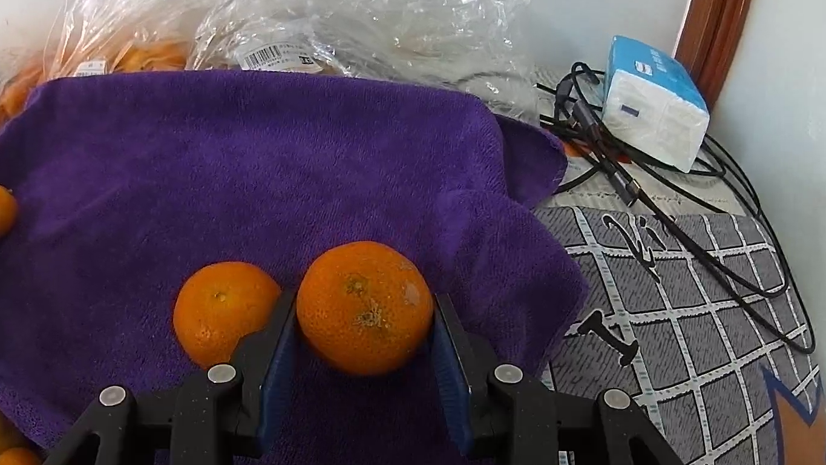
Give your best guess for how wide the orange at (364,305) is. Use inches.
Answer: roughly 1.6 in
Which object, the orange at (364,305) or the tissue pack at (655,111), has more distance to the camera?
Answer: Probably the tissue pack.
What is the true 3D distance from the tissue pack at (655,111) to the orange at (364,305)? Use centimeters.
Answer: ~26.1 cm
